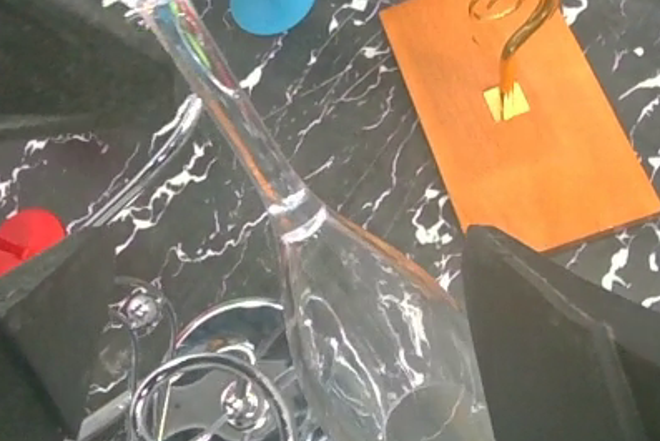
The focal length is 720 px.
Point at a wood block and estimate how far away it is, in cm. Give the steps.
Position in the image: (546, 180)
Edge pixels: (431, 146), (597, 82)
Size in the image = √((597 - 431)² + (146 - 82)²) = 178 px
True size ≈ 11.8 cm
Distance from the camera = focal length · true size / size in the image = 720 · 11.8 / 178 = 47.7 cm
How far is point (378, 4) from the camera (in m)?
0.58
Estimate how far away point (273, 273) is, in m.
0.52
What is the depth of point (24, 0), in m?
0.09
